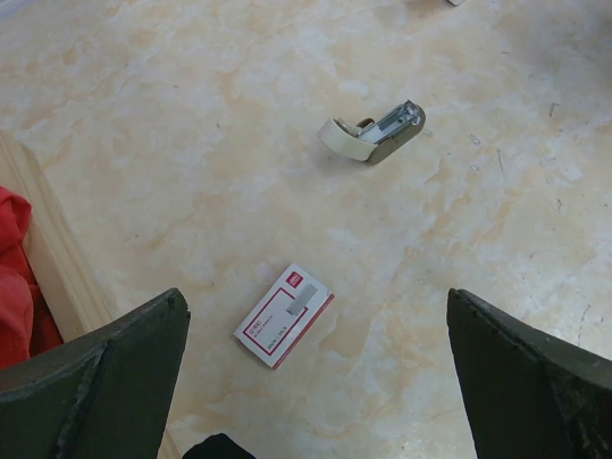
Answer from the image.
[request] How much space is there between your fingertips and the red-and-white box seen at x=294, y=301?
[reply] 0.171 m.
